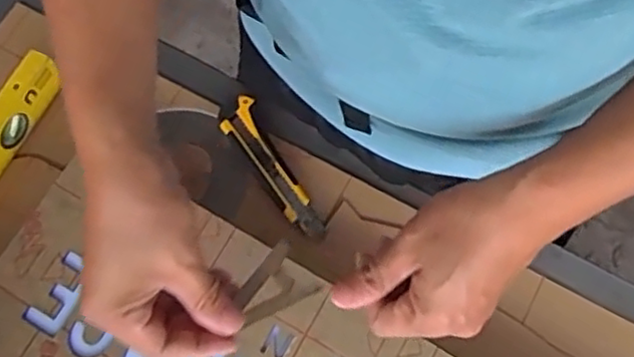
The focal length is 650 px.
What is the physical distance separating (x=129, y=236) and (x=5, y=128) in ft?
1.10

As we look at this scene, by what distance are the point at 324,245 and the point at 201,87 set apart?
207mm

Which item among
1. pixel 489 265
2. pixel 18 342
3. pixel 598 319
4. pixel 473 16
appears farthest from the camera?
pixel 598 319

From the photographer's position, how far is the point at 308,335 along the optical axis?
1.817ft

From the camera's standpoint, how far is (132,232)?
1.171 ft

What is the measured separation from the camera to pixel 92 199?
13.94 inches

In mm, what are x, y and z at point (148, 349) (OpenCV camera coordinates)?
(-99, 99, 384)

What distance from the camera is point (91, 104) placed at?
13.70 inches

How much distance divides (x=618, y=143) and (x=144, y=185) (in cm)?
25.3

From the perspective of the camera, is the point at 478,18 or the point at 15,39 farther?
the point at 15,39

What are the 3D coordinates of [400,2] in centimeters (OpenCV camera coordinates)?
(3.9, -8.4, 30.8)

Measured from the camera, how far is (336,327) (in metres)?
0.56

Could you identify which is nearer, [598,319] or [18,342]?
[18,342]

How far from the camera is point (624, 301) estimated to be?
61.6 centimetres

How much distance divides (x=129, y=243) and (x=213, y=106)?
1.047ft

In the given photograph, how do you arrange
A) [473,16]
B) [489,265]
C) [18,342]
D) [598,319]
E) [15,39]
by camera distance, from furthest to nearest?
1. [15,39]
2. [598,319]
3. [18,342]
4. [489,265]
5. [473,16]

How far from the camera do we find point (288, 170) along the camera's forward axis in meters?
0.64

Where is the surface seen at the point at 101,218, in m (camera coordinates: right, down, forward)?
(-0.118, 0.021, 0.353)

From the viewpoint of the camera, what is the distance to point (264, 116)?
0.65 metres

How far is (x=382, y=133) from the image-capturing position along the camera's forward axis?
0.51 m

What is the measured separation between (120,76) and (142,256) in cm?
10.2

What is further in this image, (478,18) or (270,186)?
(270,186)

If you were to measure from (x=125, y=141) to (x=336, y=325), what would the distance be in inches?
10.78
